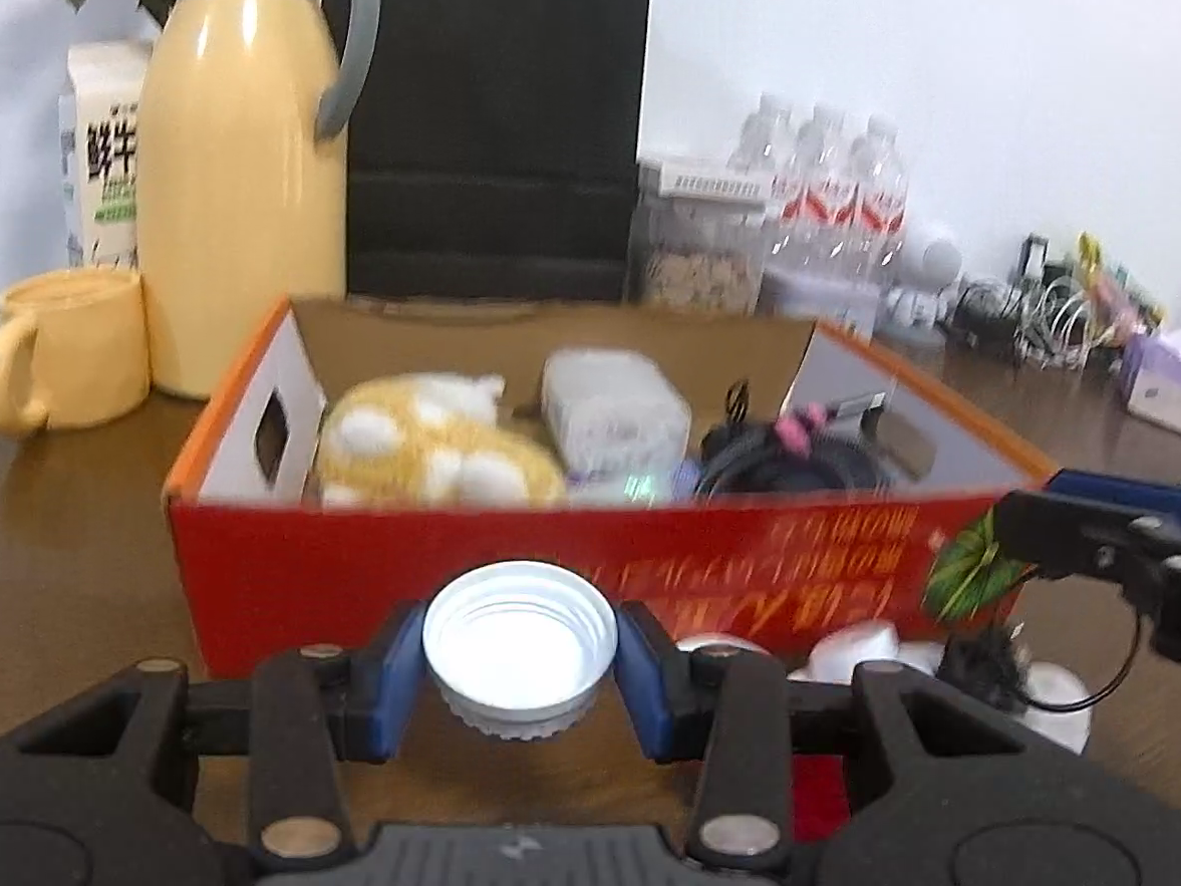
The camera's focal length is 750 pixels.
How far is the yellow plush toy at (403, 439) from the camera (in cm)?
29.2
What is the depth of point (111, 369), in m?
0.392
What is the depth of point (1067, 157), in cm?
71.4
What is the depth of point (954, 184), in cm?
71.6
